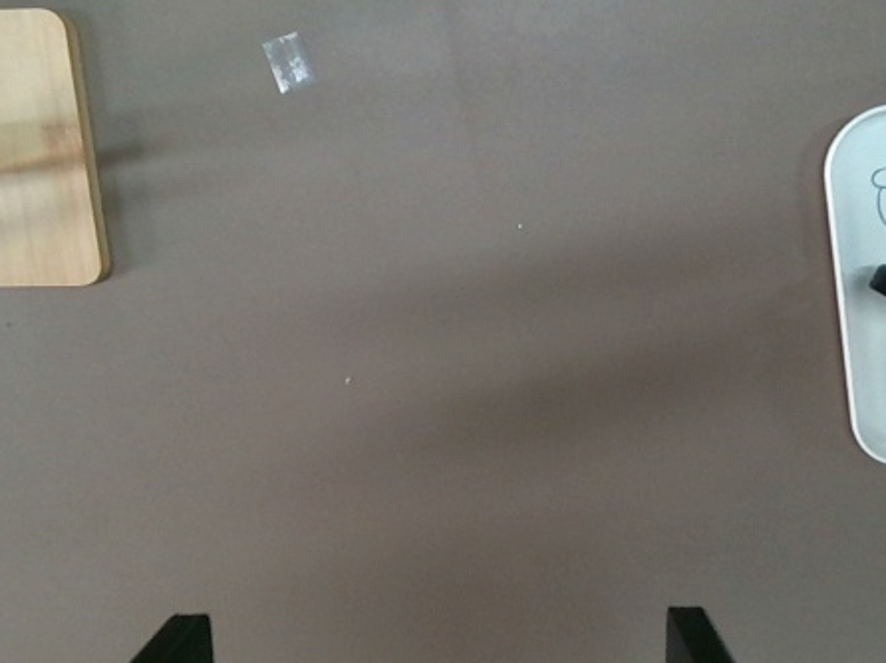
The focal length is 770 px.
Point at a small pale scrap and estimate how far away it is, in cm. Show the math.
Pixel: (285, 50)
Edge pixels: (280, 38), (298, 86)
Size in pixels = √((298 - 280)² + (86 - 38)²) = 51 px
True size ≈ 2.8 cm
Distance from the camera = focal length × true size / size in pixels = 770 × 2.8 / 51 = 42.3 cm
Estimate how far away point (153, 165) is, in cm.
46.0
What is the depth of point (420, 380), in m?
0.49
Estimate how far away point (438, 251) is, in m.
0.47
